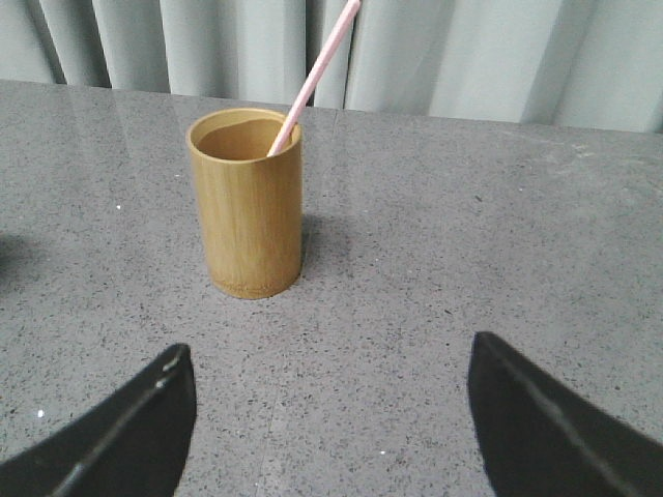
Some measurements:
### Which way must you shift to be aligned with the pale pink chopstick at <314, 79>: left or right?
left

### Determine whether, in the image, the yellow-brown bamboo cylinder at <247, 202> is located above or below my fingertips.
above

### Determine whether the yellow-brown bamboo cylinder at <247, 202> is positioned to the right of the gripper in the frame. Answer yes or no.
no

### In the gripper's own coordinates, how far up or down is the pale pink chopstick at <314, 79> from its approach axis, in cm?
up: 4.8cm

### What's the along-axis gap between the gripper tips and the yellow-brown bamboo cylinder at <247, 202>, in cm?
23.5cm

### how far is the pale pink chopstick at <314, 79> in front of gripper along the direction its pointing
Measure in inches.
10.9in

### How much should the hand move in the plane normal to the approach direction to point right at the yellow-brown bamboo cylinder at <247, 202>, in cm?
left: 6.0cm / down: 2.9cm

